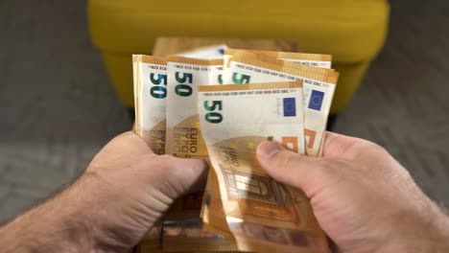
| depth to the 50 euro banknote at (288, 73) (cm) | 44.7 |
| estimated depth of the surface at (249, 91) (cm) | 43.8 |
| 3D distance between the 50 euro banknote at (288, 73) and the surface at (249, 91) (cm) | 3.3 |
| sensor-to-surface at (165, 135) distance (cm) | 45.9 |
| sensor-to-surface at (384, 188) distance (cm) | 40.7 |
